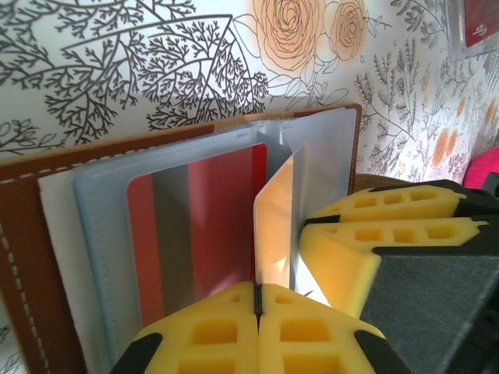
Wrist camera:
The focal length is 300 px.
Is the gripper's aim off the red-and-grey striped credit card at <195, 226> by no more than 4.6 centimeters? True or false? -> True.
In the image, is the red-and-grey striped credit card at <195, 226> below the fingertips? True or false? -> False.
